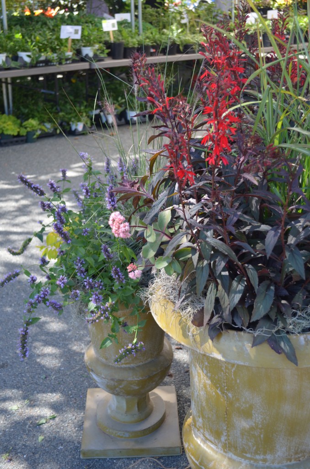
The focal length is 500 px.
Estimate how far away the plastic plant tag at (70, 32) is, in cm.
593.8
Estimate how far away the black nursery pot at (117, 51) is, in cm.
653.5
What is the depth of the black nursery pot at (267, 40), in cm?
696.3
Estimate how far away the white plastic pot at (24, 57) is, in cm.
584.8
